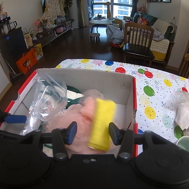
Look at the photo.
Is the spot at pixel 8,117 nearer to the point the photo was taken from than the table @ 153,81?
Yes
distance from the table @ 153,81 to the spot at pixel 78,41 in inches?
107.9 inches
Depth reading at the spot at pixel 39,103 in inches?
7.9 inches
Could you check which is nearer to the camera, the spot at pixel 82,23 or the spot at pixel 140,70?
The spot at pixel 140,70
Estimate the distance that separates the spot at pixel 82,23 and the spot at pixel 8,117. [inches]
182.1 inches
